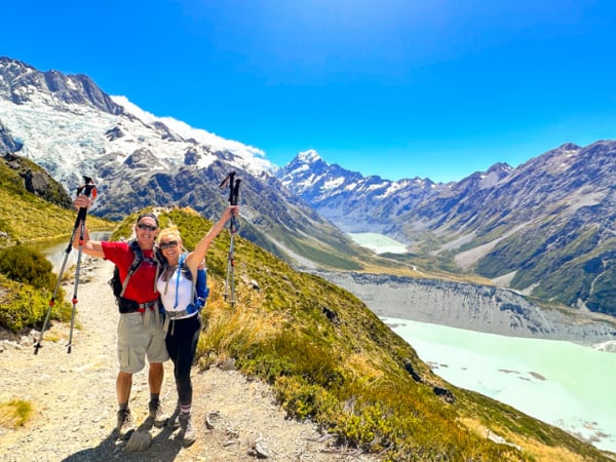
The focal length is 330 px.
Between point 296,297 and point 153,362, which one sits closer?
point 153,362

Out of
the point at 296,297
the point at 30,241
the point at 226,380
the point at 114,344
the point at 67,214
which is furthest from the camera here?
the point at 67,214

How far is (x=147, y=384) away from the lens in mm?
7877

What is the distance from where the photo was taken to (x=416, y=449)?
6.17m

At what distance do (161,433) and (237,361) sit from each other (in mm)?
2584

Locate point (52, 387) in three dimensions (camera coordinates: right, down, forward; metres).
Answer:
(-5.89, 3.60, 7.16)

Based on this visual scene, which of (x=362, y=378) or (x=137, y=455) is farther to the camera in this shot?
(x=362, y=378)

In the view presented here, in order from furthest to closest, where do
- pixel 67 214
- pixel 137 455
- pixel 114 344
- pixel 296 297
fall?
pixel 67 214, pixel 296 297, pixel 114 344, pixel 137 455

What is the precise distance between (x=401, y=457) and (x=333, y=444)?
3.87ft

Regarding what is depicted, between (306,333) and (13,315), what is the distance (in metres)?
13.1

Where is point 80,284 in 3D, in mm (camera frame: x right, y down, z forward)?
(-12643, 2996, 17375)

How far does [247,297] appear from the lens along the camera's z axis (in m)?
16.4

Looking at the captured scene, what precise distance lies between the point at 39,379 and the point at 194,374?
3613 mm

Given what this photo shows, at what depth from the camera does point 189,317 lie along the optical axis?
541 cm

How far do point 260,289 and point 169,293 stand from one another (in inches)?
668

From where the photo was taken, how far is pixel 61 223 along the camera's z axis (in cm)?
4598

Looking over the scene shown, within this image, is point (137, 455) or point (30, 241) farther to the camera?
point (30, 241)

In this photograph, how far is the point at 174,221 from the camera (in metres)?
31.8

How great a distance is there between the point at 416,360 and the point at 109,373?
38463 mm

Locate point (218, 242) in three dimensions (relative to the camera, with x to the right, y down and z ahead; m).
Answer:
(-8.46, 1.11, 30.20)

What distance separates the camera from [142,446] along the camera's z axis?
210 inches

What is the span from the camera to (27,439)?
5.31 m

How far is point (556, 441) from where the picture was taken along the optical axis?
6948cm
